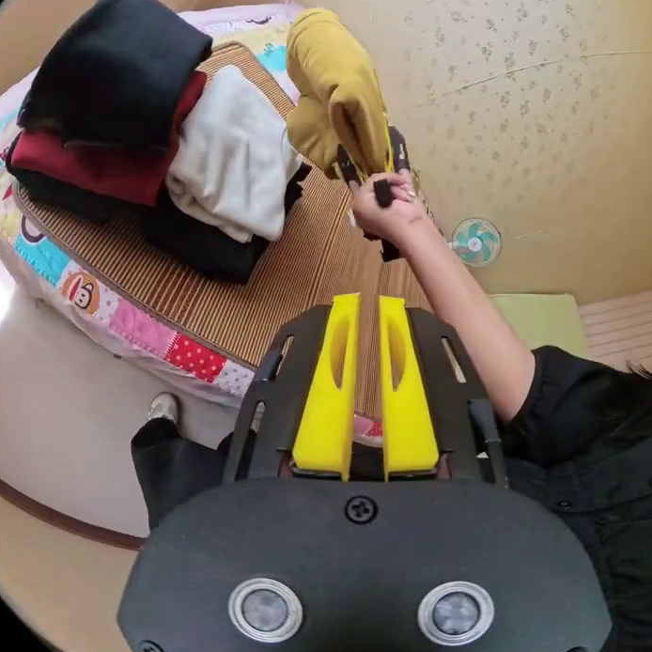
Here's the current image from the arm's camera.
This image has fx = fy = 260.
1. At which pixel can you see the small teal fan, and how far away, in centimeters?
(476, 240), 147.3 cm
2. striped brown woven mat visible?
Yes.
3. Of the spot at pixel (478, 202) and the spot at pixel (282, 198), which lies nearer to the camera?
spot at pixel (282, 198)
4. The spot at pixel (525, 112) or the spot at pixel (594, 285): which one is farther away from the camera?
spot at pixel (594, 285)
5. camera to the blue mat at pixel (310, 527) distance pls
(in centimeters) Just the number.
Not found.
